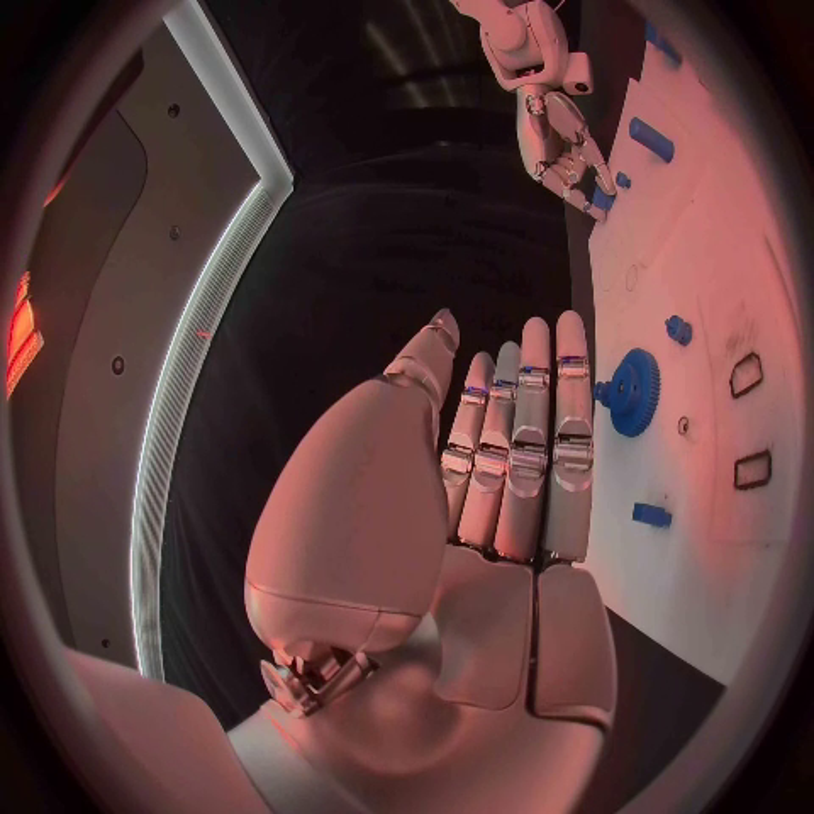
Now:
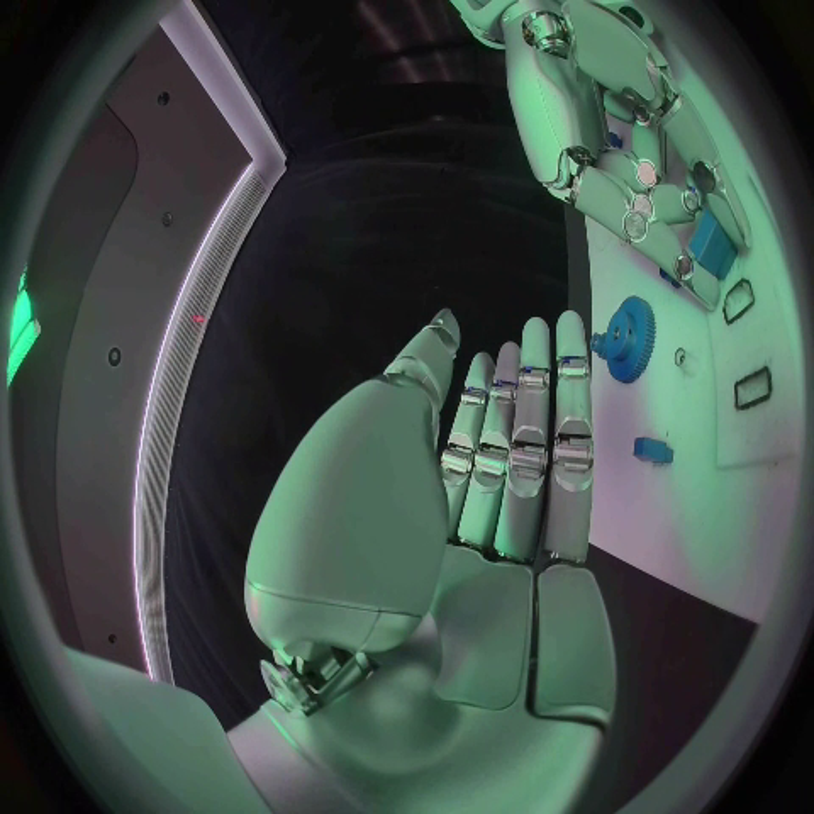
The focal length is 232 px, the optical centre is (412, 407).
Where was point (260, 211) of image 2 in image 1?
[267, 229]
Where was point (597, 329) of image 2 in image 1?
[601, 376]
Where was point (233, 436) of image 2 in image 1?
[233, 455]
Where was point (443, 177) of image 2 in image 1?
[448, 204]
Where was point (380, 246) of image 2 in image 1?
[384, 274]
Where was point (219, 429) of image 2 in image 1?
[219, 447]
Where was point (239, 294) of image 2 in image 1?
[244, 311]
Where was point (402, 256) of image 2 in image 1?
[406, 285]
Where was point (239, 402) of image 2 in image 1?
[240, 422]
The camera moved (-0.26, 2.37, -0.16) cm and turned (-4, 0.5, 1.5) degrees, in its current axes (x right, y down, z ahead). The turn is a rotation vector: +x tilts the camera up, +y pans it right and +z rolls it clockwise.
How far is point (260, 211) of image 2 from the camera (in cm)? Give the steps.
Match in image 1: (267, 229)
Lens distortion: too large to triangulate
Depth ≈ 103.4 cm
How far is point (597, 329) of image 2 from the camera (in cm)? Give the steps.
Match in image 1: (601, 376)
Lens distortion: too large to triangulate
Depth ≈ 22.2 cm
